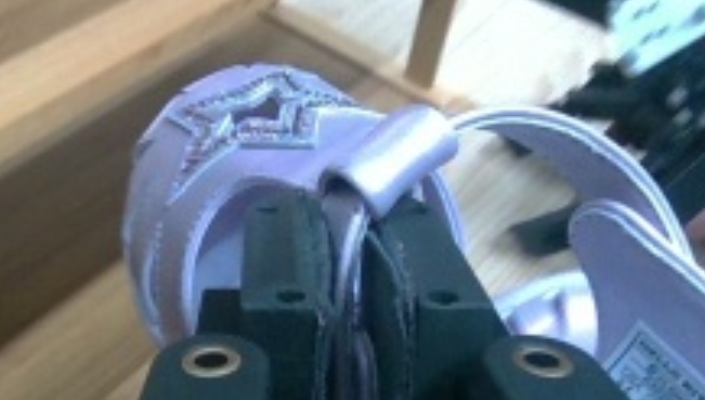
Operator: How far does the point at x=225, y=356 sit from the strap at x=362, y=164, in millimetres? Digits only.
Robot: 38
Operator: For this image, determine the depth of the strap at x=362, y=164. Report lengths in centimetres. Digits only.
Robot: 10.0
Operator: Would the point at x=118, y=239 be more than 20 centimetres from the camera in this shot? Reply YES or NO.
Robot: YES
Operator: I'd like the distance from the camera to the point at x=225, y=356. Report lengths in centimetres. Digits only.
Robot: 7.2
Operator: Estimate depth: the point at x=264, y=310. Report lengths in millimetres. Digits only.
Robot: 79
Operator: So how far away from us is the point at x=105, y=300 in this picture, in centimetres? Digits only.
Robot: 34.2
